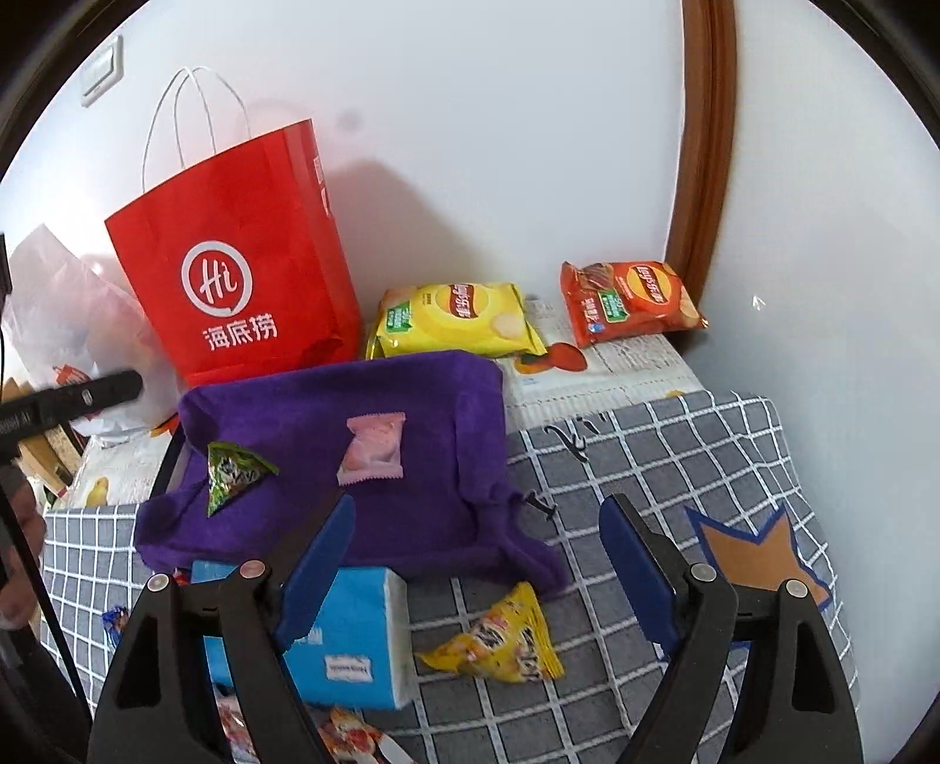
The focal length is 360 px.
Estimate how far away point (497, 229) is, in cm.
42.7
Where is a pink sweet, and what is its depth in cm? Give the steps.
Position in the image: (375, 450)
Edge pixels: (347, 448), (400, 450)
Size in the image = sqrt((400 - 347)**2 + (450 - 448)**2) = 53 px
True size ~ 4.5 cm
Depth = focal length * true size / size in the image = 360 * 4.5 / 53 = 30.6 cm
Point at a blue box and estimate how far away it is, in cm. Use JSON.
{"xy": [353, 635], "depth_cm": 16.0}
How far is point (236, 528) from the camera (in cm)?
25.4
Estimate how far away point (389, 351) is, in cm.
37.1
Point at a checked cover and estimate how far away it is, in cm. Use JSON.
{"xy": [647, 447], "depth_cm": 30.3}
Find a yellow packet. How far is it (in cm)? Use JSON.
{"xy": [500, 641], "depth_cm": 16.6}
